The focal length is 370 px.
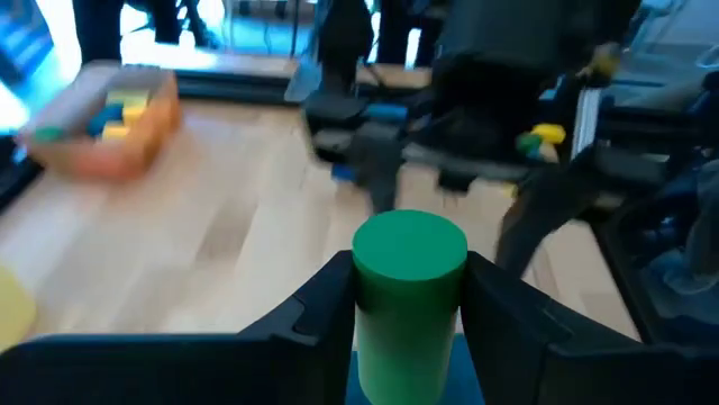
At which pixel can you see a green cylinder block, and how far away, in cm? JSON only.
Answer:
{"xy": [410, 282], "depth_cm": 8.5}

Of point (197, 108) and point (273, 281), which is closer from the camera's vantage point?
point (273, 281)

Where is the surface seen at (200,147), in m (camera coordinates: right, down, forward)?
(-0.231, -0.083, 0.516)

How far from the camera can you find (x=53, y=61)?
2.289 m

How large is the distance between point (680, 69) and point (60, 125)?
3.286 metres

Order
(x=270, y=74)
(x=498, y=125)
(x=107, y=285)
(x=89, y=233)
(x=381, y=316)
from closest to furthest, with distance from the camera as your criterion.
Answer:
(x=381, y=316) < (x=498, y=125) < (x=107, y=285) < (x=89, y=233) < (x=270, y=74)

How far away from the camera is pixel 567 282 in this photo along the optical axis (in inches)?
15.82

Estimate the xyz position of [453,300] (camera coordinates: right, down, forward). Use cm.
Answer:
(2.3, 2.4, 9.4)

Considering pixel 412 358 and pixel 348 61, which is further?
pixel 348 61

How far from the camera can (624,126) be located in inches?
23.18

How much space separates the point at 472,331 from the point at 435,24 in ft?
2.643

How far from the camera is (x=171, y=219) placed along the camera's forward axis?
16.85 inches

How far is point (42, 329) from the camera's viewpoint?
33.4 centimetres

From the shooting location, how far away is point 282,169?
1.631 ft

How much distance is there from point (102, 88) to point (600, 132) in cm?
77.3

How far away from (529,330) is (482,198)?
1.445 feet

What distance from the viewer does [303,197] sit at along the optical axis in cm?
46.4

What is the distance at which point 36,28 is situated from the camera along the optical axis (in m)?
2.206
